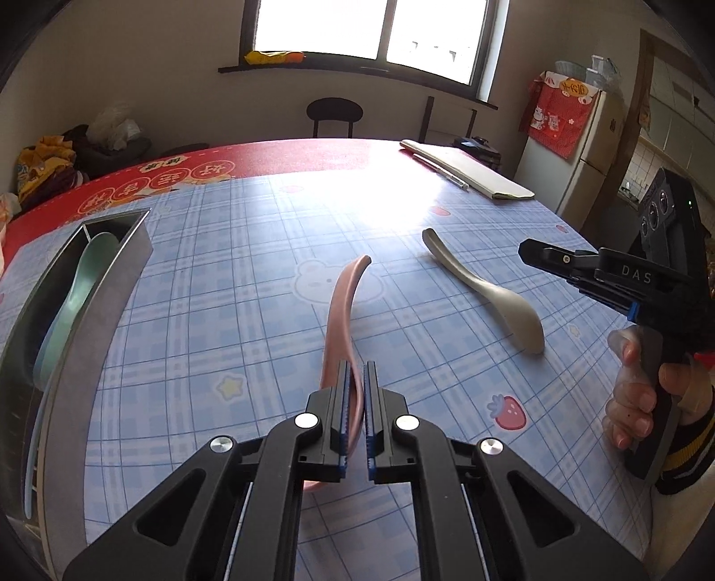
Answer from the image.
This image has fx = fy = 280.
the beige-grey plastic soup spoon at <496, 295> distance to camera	7.7 inches
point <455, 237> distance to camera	10.9 inches
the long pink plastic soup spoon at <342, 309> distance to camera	5.8 inches
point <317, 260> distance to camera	8.6 inches
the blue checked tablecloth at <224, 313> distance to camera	6.6 inches
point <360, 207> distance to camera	11.5 inches
